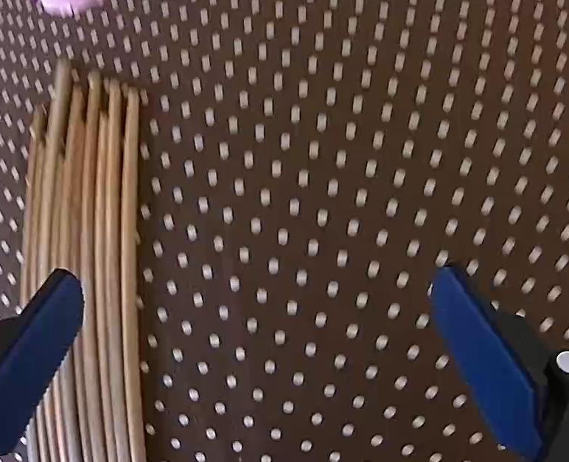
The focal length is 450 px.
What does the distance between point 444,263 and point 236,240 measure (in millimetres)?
79

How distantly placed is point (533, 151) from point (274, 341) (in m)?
0.122

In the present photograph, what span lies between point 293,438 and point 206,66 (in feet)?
0.523

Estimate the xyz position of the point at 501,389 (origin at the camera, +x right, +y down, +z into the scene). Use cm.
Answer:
(4.4, 3.4, 8.2)

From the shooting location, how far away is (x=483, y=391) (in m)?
0.089

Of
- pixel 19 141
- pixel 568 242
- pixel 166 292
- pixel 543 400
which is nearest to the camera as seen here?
pixel 543 400

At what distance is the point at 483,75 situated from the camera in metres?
0.166

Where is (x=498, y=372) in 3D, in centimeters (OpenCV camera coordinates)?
(4.4, 3.1, 8.4)

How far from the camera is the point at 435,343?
155 millimetres

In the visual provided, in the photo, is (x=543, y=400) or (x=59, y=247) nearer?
(x=543, y=400)

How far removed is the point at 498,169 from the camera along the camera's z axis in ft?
0.525

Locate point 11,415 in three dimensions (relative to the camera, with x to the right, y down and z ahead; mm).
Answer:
(-51, 39, 72)

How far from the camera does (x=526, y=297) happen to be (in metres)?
0.151

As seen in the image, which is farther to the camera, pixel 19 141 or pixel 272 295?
pixel 19 141

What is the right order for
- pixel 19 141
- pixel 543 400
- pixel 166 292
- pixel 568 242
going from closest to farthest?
1. pixel 543 400
2. pixel 568 242
3. pixel 166 292
4. pixel 19 141

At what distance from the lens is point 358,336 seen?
16.1 centimetres

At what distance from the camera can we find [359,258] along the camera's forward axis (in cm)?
16.6

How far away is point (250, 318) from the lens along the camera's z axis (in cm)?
17.0

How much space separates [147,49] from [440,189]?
14.9 cm

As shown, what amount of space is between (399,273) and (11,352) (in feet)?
0.420

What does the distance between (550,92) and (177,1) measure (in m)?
0.180

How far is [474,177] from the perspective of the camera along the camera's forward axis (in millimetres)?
162

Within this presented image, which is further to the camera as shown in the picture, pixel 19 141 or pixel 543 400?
pixel 19 141
